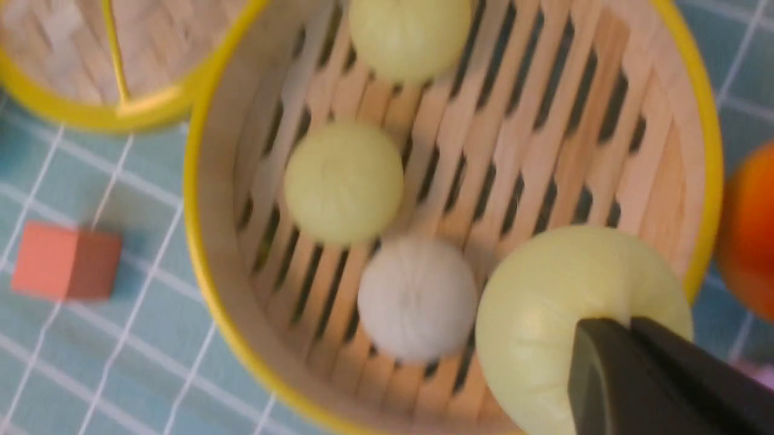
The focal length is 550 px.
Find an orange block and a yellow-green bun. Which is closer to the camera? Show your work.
Orange block: pixel (68, 257), depth ~ 29.6 cm
Yellow-green bun: pixel (345, 167), depth ~ 24.1 cm
Depths: 24.1 < 29.6
Closer to the camera: yellow-green bun
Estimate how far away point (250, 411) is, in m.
0.30
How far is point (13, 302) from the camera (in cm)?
34.2
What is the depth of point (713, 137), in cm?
20.7
